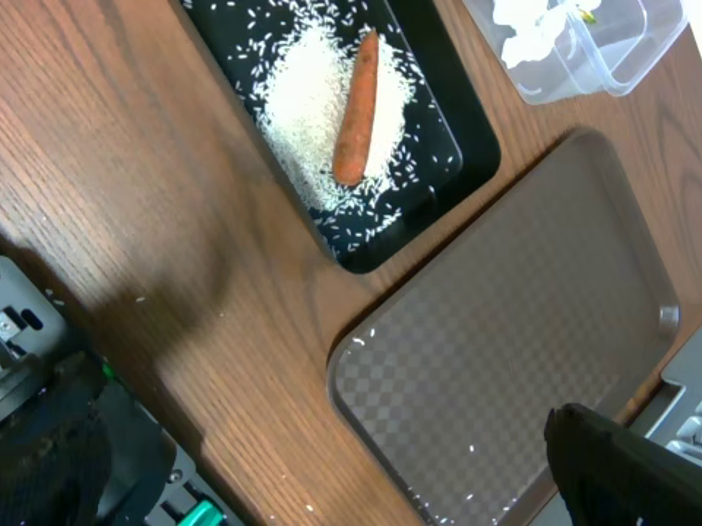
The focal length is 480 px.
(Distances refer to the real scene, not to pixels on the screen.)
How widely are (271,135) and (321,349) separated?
0.594 ft

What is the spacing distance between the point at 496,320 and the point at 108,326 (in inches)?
13.94

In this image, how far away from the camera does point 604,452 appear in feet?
0.249

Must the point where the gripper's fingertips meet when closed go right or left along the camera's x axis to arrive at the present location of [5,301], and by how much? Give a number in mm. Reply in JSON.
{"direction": "left", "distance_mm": 206}

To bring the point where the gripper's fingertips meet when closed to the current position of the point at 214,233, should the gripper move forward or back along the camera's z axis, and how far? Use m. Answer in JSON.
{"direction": "forward", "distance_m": 0.263}

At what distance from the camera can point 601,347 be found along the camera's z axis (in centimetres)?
55.6

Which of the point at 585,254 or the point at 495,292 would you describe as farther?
the point at 585,254

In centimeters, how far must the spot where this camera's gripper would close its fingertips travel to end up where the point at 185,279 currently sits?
28.3

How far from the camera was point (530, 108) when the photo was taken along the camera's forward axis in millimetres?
491

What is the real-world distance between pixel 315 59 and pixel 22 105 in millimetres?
213

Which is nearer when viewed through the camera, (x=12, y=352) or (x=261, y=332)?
(x=12, y=352)

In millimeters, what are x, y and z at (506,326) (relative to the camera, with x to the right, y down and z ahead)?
(157, 65, 490)

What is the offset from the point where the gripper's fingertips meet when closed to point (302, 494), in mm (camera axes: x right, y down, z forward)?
(-36, 165, 309)

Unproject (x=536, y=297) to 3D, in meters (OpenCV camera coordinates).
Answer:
(0.192, 0.036, 0.506)

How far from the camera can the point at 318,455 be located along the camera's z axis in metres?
0.408

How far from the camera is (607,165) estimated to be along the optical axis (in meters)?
0.536

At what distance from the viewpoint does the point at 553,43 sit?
405 millimetres

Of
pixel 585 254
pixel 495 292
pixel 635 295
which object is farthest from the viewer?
pixel 635 295

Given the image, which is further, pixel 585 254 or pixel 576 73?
pixel 585 254

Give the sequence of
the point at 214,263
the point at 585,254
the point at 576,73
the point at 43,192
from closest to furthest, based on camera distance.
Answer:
the point at 43,192 < the point at 214,263 < the point at 576,73 < the point at 585,254

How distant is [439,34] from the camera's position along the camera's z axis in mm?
397

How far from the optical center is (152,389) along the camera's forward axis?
34.6cm

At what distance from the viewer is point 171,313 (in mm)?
349

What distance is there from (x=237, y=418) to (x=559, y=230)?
0.377 metres

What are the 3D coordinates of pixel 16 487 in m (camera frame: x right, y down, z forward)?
(-0.051, 0.034, 0.069)

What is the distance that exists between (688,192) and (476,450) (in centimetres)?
42.5

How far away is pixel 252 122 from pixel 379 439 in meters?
0.295
